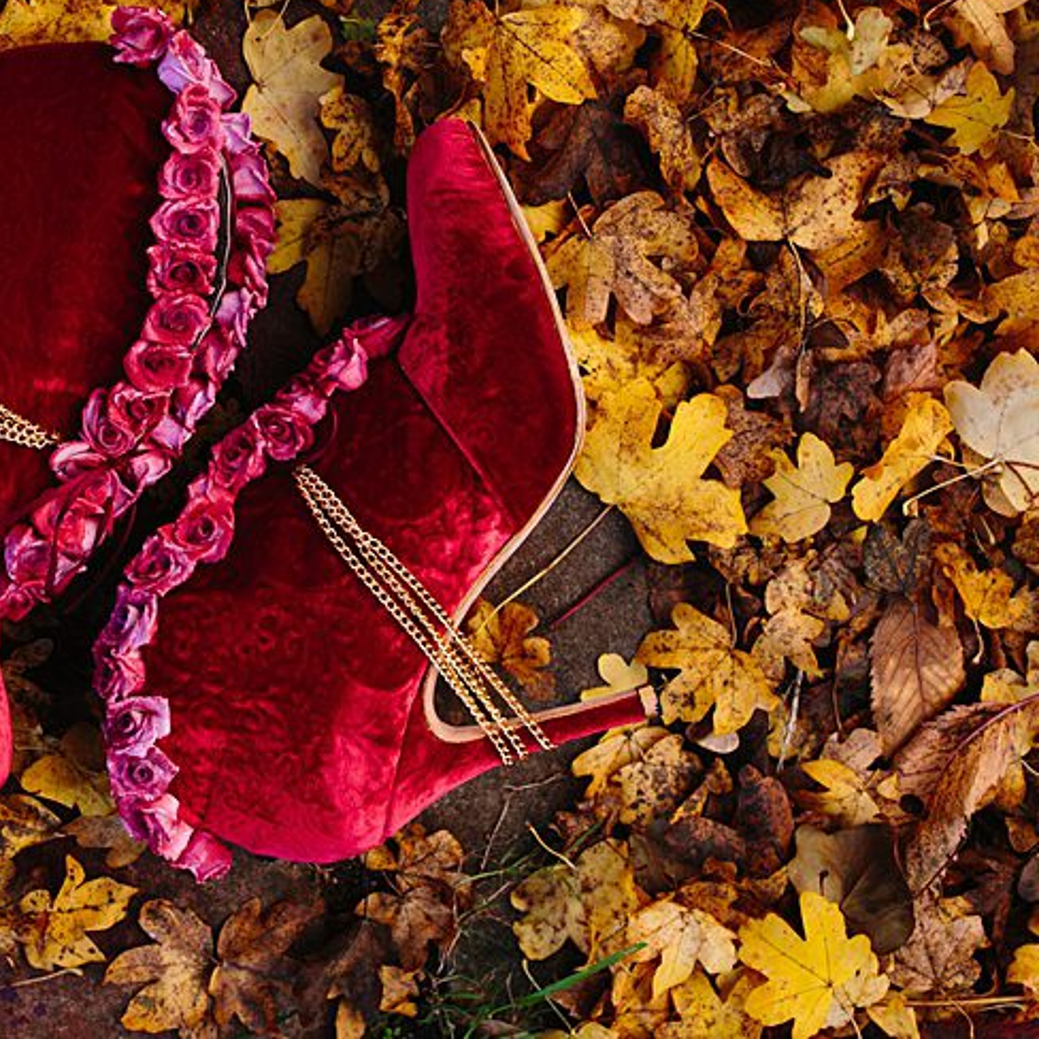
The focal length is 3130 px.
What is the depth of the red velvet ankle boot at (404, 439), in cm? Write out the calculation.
Endpoints: (528, 224), (124, 823)
Actual size ≈ 21.4 cm
Apparent size = √((528 - 124)² + (823 - 224)²) = 723 px
Distance = focal length · actual size / apparent size = 3130 · 21.4 / 723 = 92.6 cm
